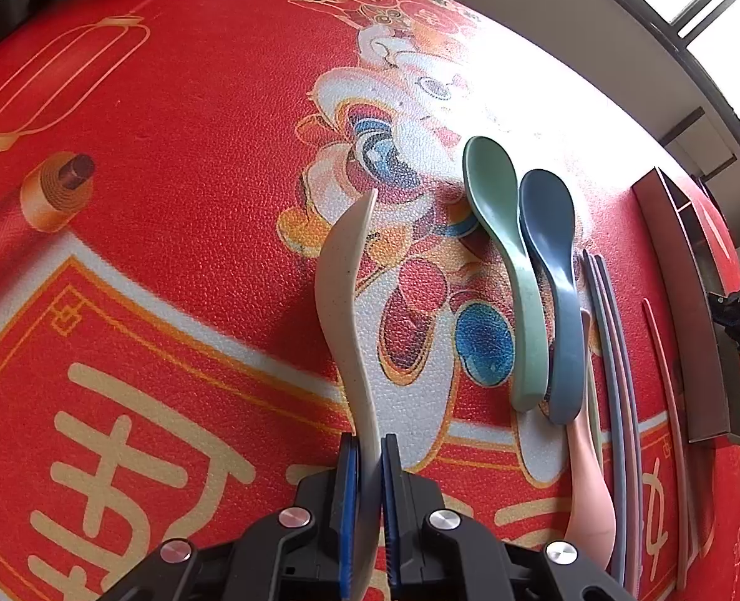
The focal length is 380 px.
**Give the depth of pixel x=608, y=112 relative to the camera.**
Approximately 43cm

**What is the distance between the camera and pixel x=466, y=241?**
Approximately 19cm

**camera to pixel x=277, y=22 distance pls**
Approximately 23cm

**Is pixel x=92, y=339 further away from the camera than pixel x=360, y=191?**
No

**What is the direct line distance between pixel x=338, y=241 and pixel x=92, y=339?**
Approximately 9cm

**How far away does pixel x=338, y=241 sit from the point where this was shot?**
Approximately 13cm

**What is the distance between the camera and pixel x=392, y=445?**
Approximately 11cm

